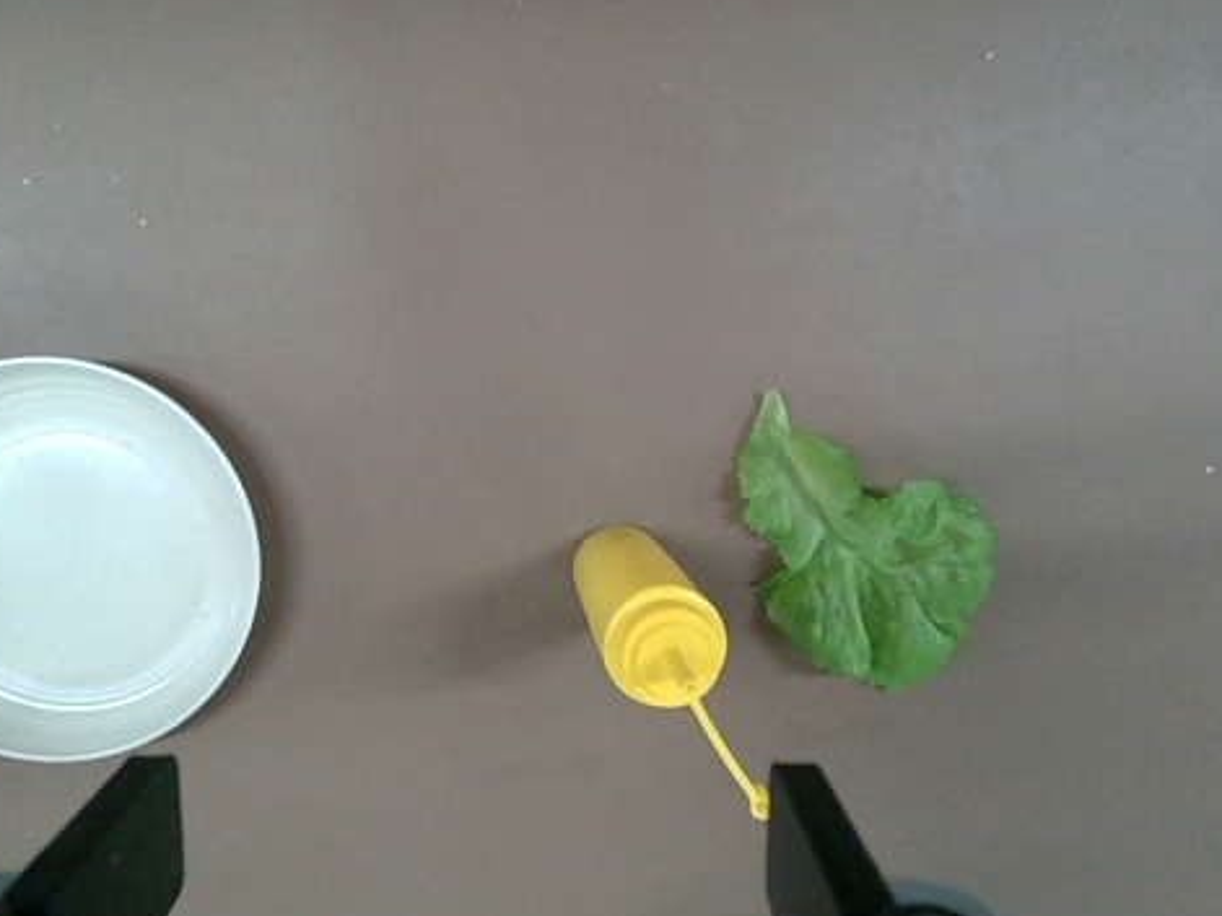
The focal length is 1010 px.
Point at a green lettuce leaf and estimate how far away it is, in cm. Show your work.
Position in the image: (880, 590)
Edge pixels: (743, 498), (966, 622)
Span in pixels = √((966 - 743)² + (622 - 498)²) = 255 px
Actual span ≈ 13.7 cm
Distance = focal length × actual span / span in pixels = 1010 × 13.7 / 255 = 54.3 cm
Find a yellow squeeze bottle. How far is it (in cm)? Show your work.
Position in the image: (660, 634)
Edge pixels: (644, 705), (725, 635)
Span in pixels = √((725 - 644)² + (705 - 635)²) = 107 px
Actual span ≈ 4.0 cm
Distance = focal length × actual span / span in pixels = 1010 × 4.0 / 107 = 37.8 cm
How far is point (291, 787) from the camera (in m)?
0.522
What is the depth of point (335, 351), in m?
0.501
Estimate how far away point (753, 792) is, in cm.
38.7
